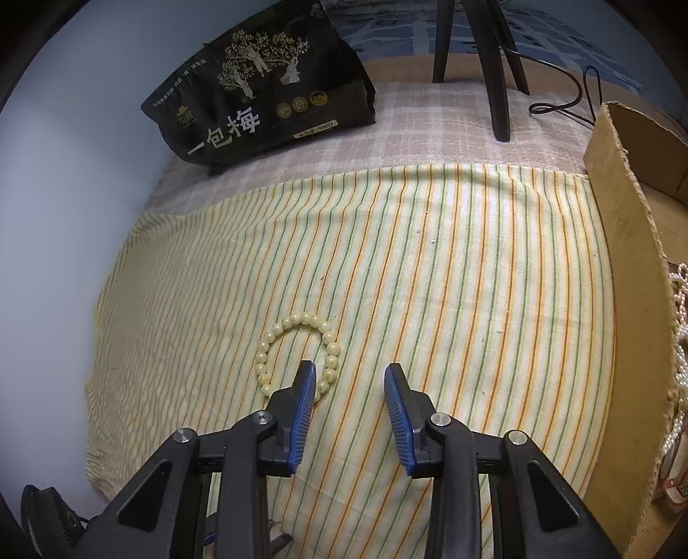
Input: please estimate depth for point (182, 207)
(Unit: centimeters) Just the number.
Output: 29.1
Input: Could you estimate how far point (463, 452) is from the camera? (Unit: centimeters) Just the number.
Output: 6.2
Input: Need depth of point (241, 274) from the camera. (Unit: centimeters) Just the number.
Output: 20.1
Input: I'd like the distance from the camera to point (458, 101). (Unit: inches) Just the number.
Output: 7.6
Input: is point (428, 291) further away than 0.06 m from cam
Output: Yes.
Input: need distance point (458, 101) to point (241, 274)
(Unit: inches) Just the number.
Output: 10.4
